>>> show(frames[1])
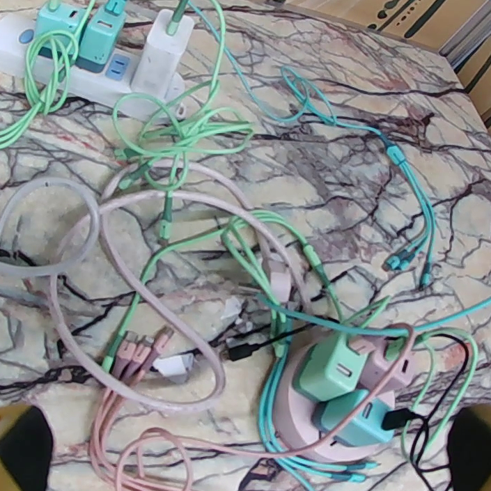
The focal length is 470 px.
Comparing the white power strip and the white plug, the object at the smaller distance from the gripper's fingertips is the white plug.
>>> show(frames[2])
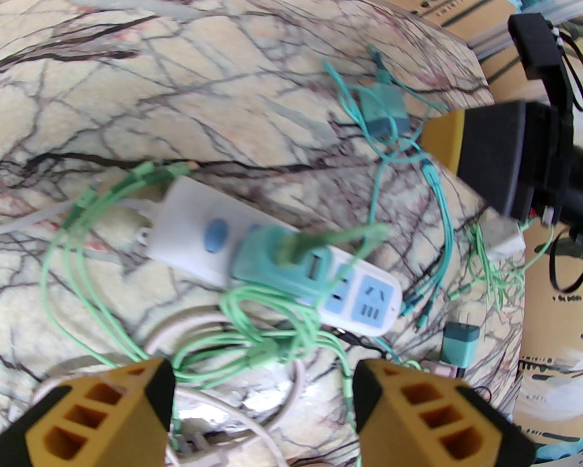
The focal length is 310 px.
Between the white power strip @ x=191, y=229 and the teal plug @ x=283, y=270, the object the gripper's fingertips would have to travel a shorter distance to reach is the teal plug.
